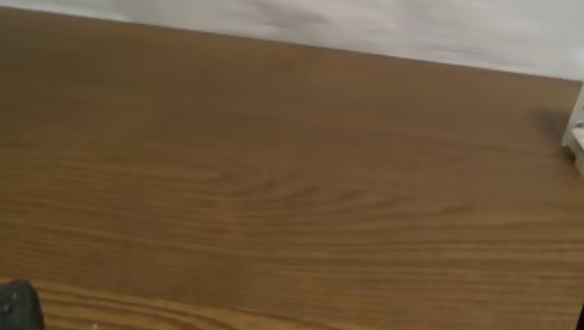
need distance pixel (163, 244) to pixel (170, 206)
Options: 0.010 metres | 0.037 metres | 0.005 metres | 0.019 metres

0.037 metres

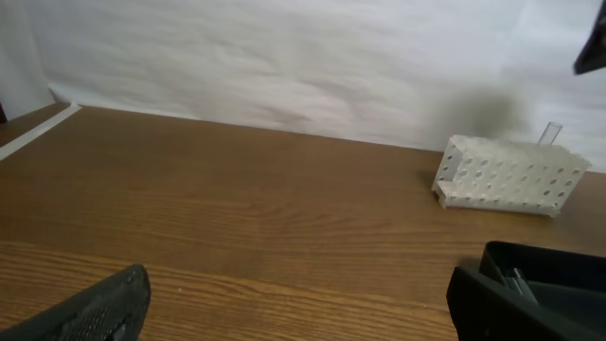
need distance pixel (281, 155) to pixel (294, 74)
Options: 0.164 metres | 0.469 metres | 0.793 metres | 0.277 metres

0.164 metres

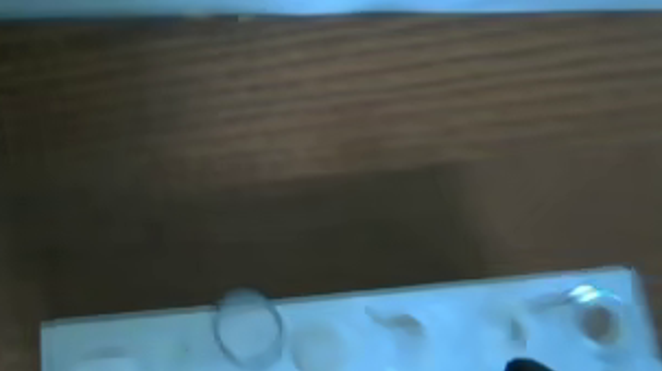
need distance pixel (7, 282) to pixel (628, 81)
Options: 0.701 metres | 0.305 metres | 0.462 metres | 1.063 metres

0.305 metres

